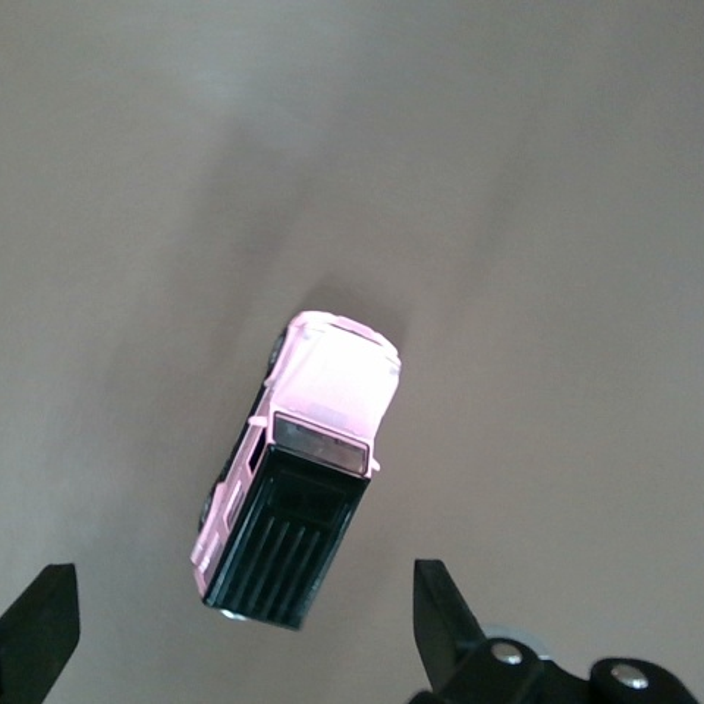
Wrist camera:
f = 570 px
- Tell me how far the end effector's fingertips are from the jeep at pixel column 302, row 468. I need it in inches. Reply in plain English.
- Close to 2.4 inches.
